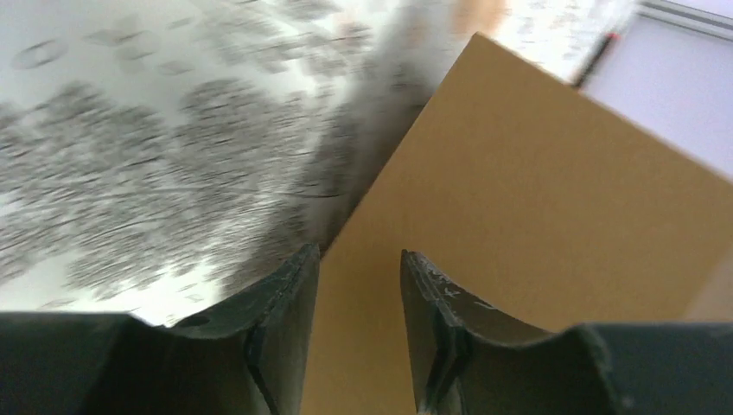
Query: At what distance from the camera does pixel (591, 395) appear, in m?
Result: About 0.031 metres from the camera.
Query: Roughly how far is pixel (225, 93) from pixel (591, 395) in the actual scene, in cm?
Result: It's about 12.5 centimetres.
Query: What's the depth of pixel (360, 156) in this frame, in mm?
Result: The depth is 212 millimetres.
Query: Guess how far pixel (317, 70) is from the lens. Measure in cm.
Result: I'd say 14.9 centimetres.
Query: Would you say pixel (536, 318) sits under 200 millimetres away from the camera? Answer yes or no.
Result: Yes.
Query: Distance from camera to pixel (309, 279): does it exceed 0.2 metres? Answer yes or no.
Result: No.
